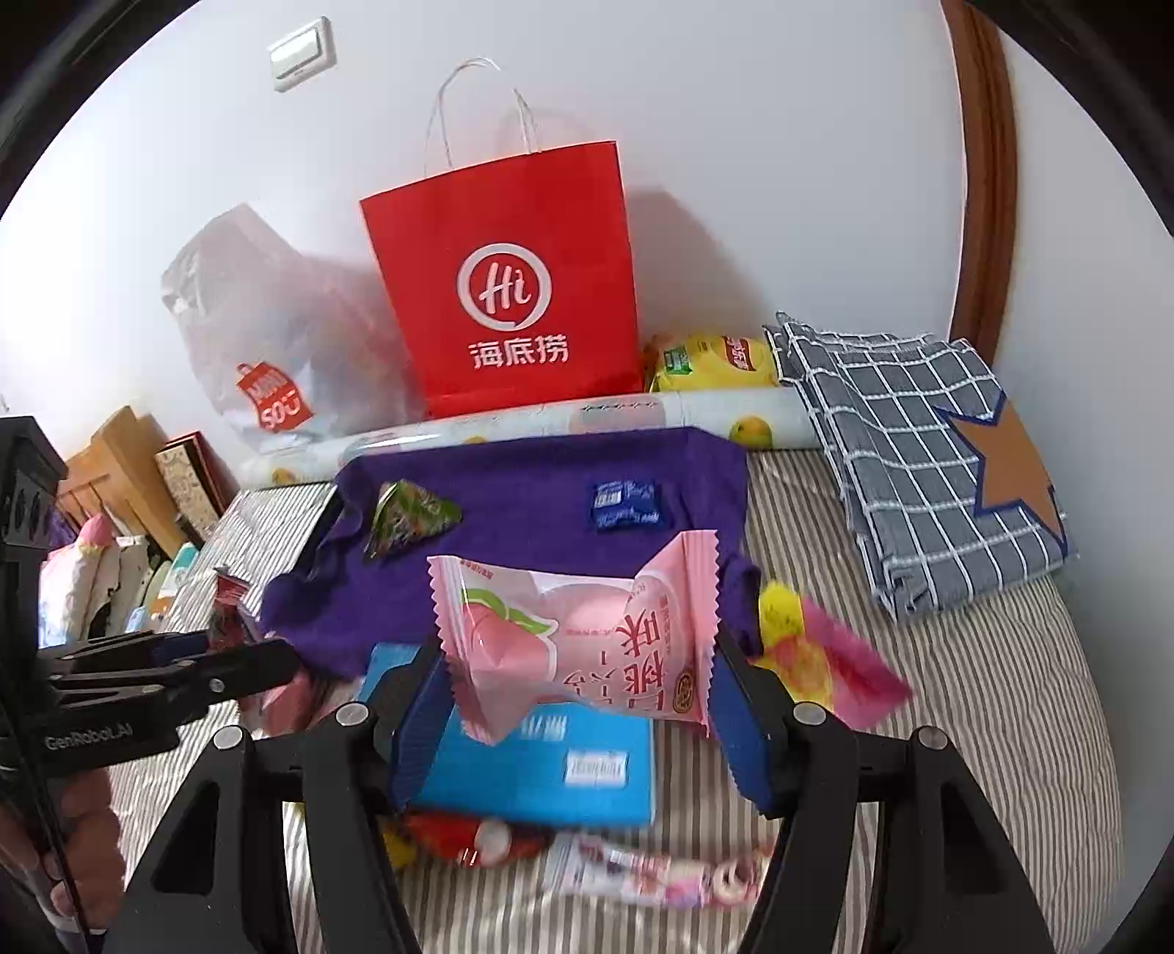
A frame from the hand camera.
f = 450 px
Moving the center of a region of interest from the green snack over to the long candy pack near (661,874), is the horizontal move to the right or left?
right
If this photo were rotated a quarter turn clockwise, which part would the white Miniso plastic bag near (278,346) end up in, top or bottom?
top
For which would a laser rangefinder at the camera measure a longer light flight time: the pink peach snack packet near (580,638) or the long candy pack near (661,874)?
the long candy pack
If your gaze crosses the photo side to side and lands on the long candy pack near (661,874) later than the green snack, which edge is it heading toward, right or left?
right
